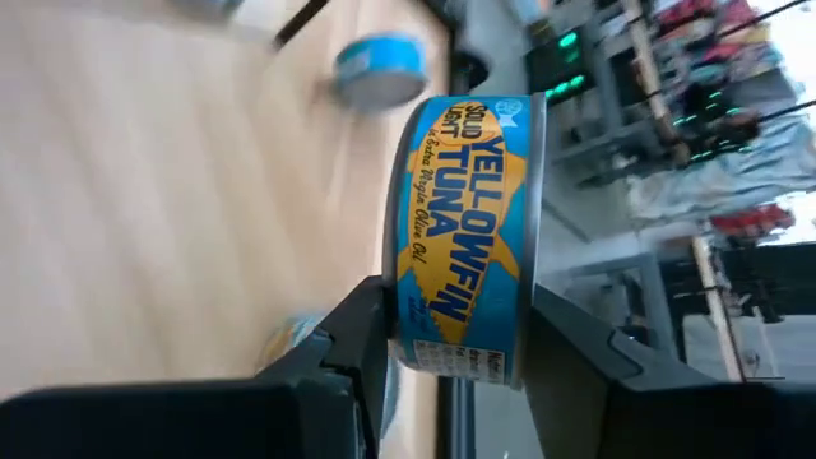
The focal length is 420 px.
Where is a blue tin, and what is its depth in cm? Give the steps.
Location: (380, 78)
Edges: (335, 72), (425, 72)
Size in pixels = 425 - 335 = 90 px
True size ≈ 8.3 cm
Distance from the camera = focal length * true size / size in pixels = 420 * 8.3 / 90 = 38.7 cm
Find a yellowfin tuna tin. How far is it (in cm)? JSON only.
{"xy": [463, 217], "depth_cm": 9.5}
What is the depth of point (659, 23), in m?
3.321
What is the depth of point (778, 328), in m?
2.696
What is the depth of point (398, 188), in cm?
10.0
